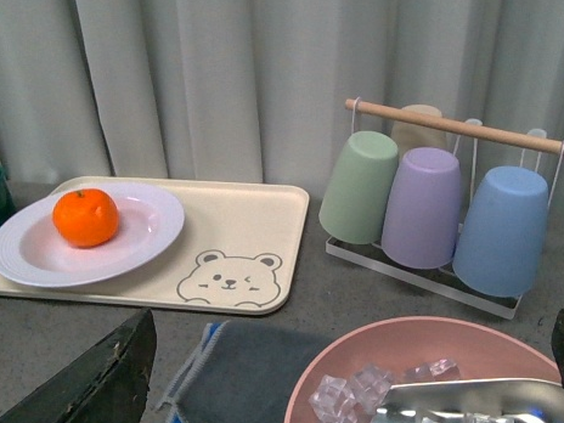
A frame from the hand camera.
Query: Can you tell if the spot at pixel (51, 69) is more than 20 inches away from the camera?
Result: Yes
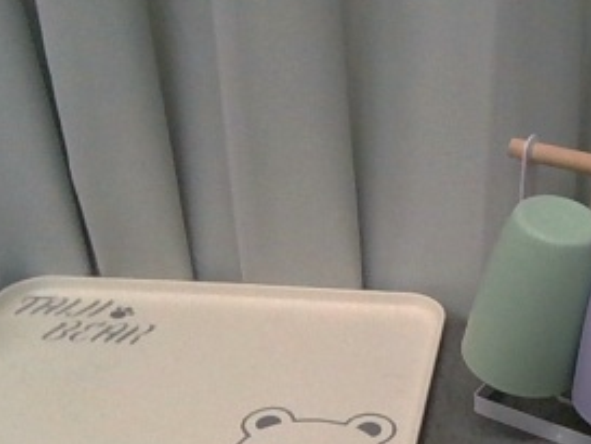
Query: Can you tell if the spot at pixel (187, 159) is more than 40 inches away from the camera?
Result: No
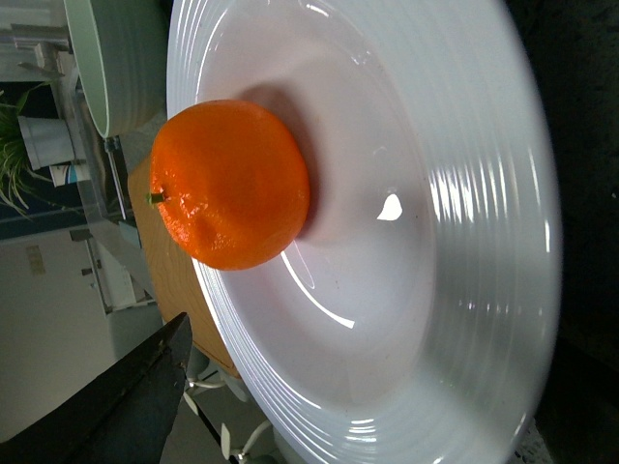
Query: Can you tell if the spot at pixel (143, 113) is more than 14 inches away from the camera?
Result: No
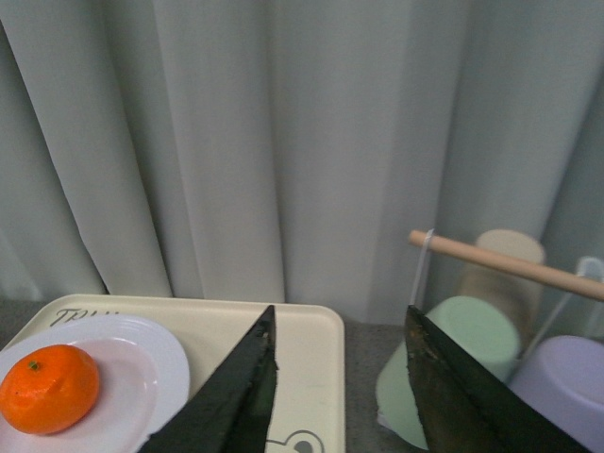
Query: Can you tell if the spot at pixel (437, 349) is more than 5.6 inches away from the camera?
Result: No
